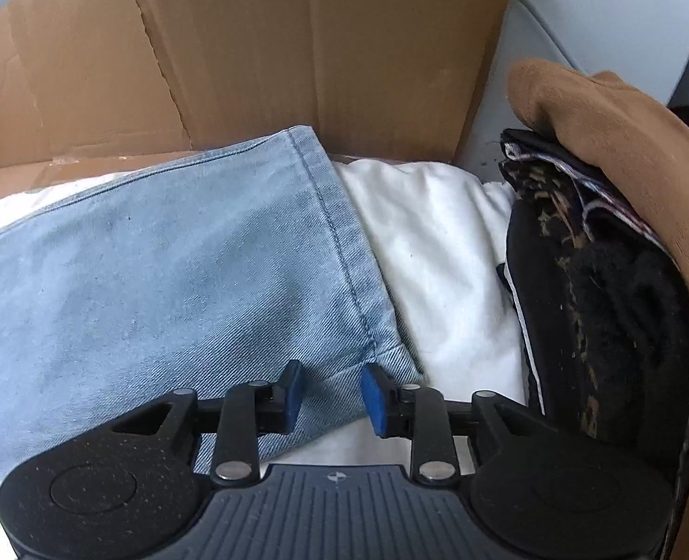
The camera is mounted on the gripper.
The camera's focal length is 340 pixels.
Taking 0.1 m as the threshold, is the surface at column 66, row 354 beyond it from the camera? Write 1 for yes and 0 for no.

1

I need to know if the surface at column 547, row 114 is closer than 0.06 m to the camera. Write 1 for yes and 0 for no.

0

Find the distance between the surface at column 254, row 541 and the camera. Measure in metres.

Somewhere near 0.039 m.

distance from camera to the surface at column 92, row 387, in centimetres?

That's 15.1 cm.

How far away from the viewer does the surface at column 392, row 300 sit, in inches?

It's roughly 7.2 in from the lens.

